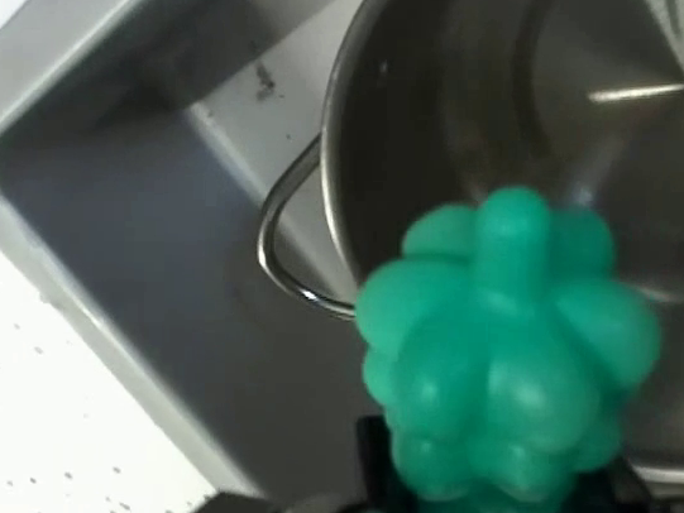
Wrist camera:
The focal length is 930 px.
the green toy depth from viewpoint	13.5 centimetres
the green toy near 513,339 → the pot handle near 301,168 length	14.3 centimetres
the green toy width across	4.2 centimetres
